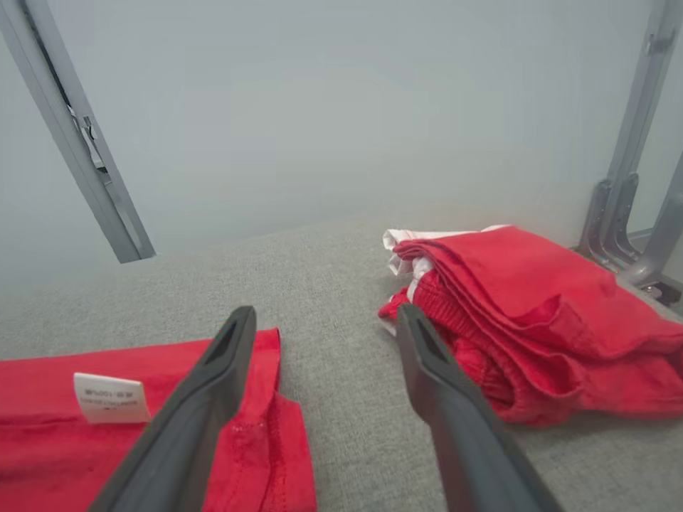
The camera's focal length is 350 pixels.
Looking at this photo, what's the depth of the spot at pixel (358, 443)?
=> roughly 16.8 cm
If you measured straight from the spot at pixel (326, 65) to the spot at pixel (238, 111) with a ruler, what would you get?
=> roughly 16.3 cm
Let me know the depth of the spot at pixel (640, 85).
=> roughly 70.0 cm
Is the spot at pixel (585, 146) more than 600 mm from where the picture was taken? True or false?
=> true
